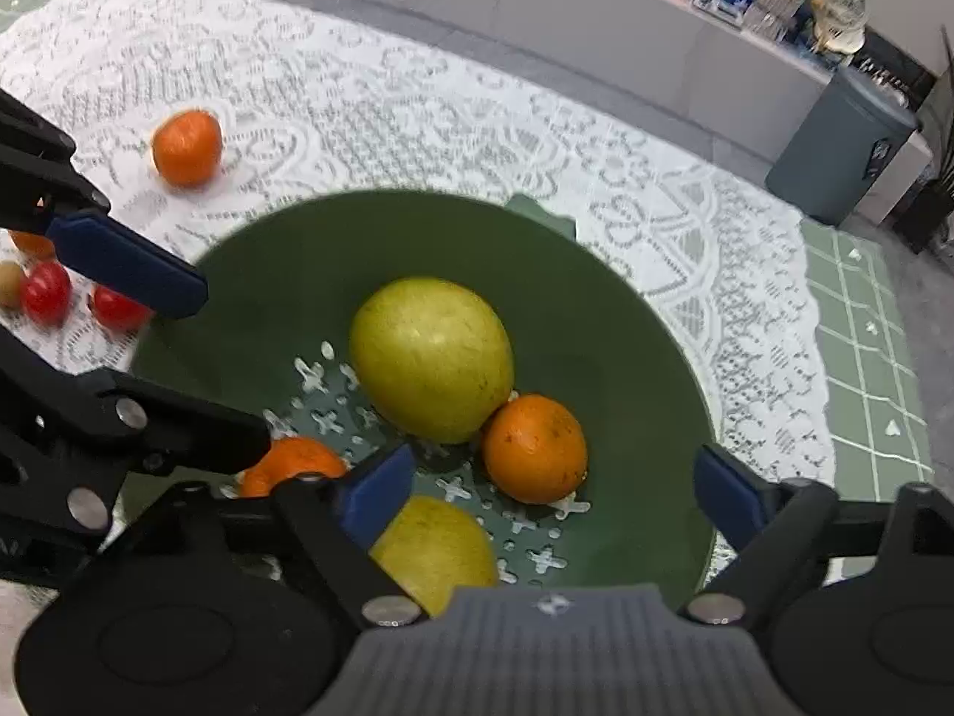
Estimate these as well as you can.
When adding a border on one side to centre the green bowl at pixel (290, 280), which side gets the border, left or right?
left
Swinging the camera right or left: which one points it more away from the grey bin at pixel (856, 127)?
left
